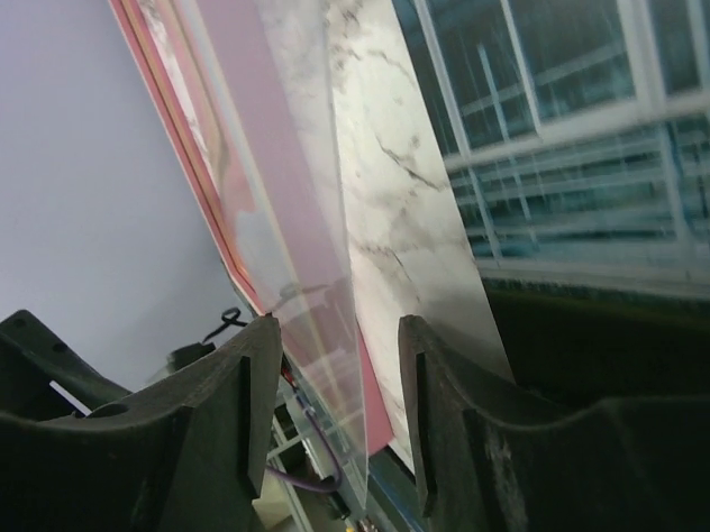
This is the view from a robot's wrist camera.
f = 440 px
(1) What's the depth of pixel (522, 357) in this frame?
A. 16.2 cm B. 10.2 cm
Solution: B
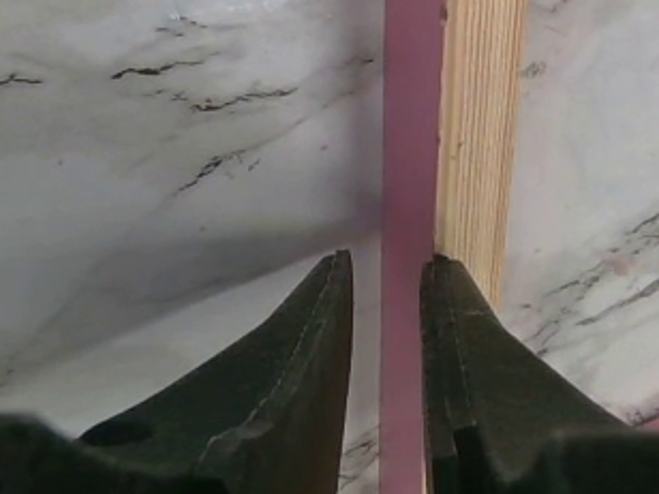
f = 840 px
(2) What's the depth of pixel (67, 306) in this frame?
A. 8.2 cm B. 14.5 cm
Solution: B
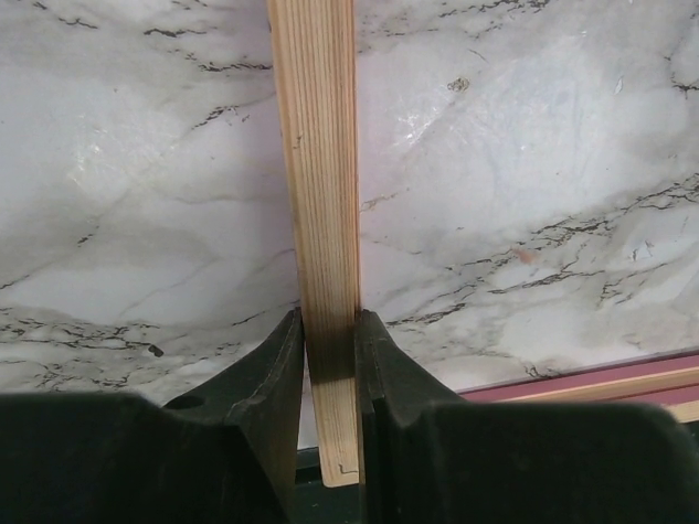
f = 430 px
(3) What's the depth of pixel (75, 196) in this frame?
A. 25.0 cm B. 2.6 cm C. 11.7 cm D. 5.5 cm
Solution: C
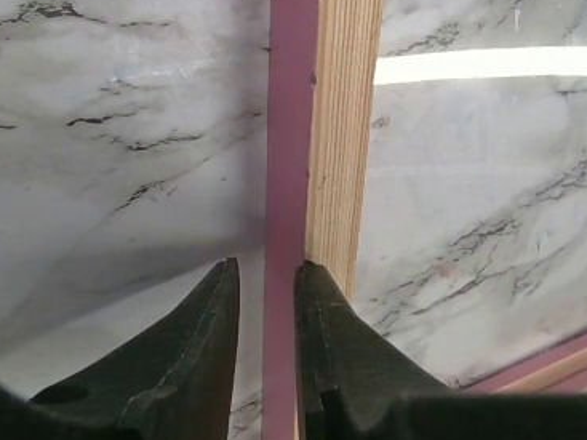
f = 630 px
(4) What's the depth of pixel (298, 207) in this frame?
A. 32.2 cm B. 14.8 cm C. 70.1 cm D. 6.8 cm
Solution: B
